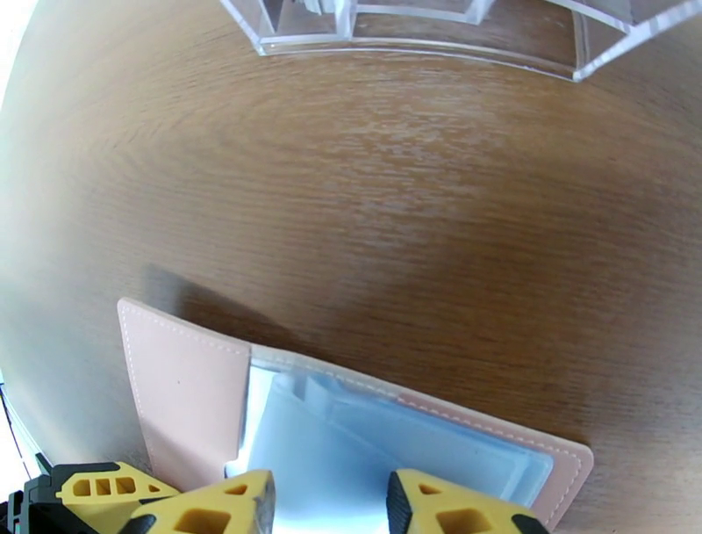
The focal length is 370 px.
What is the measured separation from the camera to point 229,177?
4.14 inches

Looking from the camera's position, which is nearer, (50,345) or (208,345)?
(208,345)

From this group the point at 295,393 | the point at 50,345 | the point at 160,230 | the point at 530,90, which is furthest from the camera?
the point at 50,345

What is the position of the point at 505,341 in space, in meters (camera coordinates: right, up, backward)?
(0.038, -0.012, -0.082)

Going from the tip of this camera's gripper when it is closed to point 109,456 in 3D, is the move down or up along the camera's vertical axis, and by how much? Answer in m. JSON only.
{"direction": "down", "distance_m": 0.060}

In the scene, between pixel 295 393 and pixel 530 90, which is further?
pixel 295 393

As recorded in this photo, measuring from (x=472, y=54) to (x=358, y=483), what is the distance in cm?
11.8

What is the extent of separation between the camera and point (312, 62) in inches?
3.48

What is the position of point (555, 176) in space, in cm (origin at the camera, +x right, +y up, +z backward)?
(4.8, 2.6, -7.1)

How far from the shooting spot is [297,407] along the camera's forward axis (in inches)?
3.84

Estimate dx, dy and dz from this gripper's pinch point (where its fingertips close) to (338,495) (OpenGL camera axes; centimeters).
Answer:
(-0.5, -1.2, -0.7)

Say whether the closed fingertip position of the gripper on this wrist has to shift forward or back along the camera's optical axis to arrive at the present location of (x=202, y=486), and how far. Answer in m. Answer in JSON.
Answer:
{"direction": "forward", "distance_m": 0.039}

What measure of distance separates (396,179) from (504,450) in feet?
0.24

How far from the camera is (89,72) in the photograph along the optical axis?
0.14 metres

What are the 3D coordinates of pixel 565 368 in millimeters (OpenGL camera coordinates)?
(53, -19, -76)

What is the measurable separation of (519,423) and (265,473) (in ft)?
0.21

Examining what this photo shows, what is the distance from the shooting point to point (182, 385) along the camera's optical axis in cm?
11.2

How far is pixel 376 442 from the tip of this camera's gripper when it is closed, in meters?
0.01

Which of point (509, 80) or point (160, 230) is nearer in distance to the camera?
point (509, 80)

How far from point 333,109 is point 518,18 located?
0.187 feet

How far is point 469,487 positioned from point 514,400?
2.8cm

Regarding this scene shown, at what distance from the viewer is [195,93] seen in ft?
0.35

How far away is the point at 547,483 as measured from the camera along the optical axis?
0.08 metres

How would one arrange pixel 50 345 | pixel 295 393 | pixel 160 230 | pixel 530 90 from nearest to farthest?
pixel 530 90, pixel 295 393, pixel 160 230, pixel 50 345

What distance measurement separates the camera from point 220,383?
0.342ft

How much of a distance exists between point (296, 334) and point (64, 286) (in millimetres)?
163

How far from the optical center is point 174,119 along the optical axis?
112 mm
